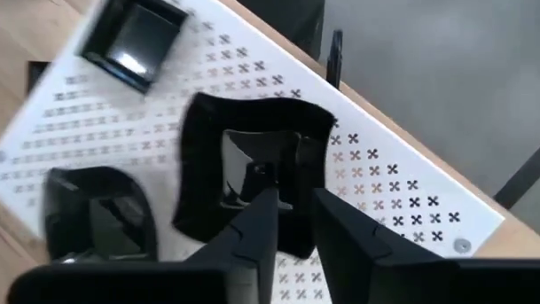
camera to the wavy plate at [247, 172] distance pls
Maybe 6.5 inches.
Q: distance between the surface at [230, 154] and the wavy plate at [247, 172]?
They're about 0.6 inches apart.
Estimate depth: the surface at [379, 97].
The surface at [379, 97] sits about 44.1 inches away.
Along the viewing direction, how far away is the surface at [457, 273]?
It's about 1.4 inches away.
